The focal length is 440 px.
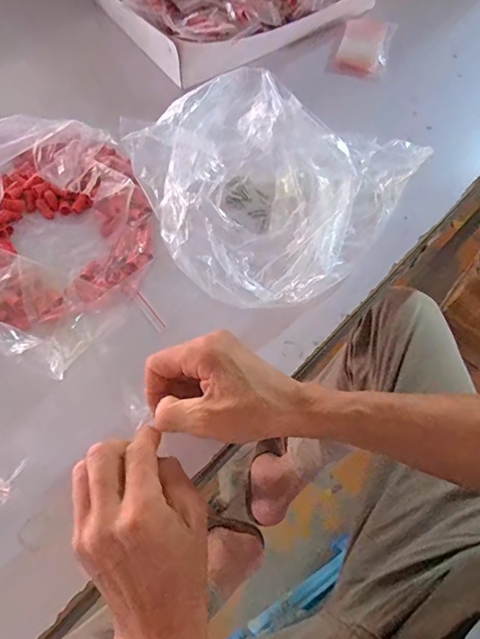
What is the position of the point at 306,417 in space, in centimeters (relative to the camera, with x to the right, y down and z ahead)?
(4.6, 6.8, 30.9)

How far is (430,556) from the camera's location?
428mm

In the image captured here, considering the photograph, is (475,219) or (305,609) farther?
(475,219)

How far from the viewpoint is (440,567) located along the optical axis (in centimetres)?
41.3

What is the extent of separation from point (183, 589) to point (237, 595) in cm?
78.5

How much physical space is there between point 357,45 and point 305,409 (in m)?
0.547

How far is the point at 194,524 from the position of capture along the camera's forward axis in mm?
295

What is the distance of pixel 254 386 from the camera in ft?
1.009

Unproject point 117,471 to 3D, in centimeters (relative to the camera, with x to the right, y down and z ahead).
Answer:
(-7.9, 9.9, 28.9)

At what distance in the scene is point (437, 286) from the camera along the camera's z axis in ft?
4.363

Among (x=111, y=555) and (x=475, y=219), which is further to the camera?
(x=475, y=219)

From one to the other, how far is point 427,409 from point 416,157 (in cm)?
27.5

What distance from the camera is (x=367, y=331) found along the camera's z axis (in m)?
0.638

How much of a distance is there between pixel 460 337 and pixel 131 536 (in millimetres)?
1105

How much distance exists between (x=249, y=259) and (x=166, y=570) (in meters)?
0.269

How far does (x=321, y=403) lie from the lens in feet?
1.027

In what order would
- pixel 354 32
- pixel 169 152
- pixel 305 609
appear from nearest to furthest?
pixel 169 152 → pixel 354 32 → pixel 305 609

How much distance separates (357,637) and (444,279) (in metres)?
1.135

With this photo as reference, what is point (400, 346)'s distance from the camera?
58.6cm

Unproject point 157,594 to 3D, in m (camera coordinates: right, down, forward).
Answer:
(-0.050, 0.167, 0.269)

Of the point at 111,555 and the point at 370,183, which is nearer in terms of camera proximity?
the point at 111,555

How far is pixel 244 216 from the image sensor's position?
0.482 meters

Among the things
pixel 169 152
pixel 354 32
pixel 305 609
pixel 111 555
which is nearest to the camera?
pixel 111 555
